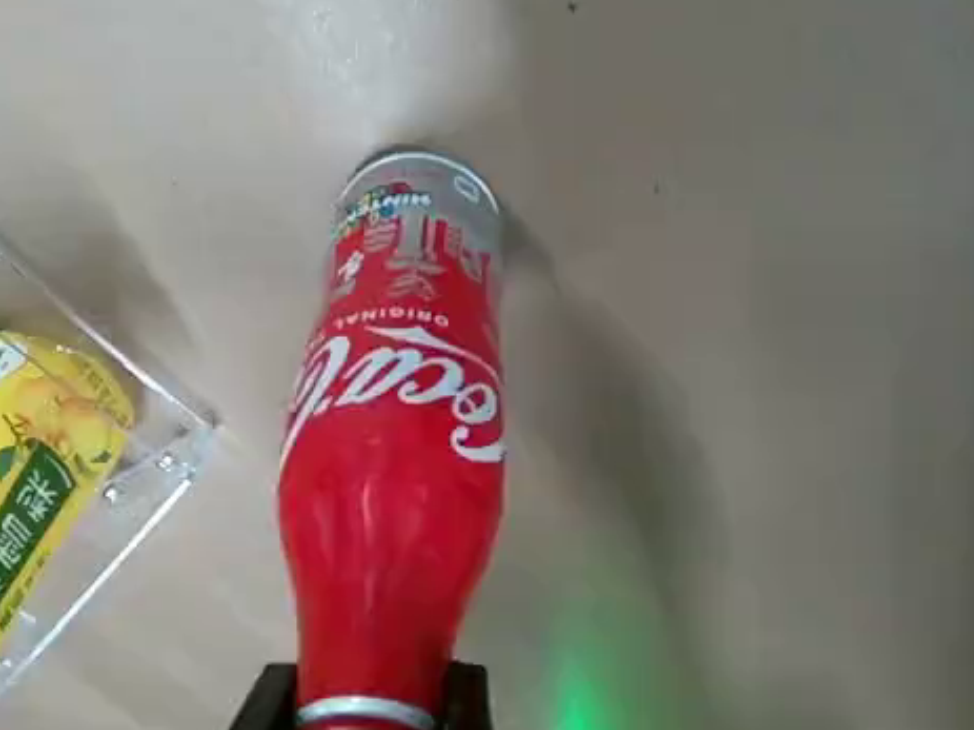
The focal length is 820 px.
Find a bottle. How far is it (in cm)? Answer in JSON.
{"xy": [390, 524], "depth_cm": 14.5}
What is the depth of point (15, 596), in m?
0.269
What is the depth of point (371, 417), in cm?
15.5
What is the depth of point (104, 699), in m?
0.557
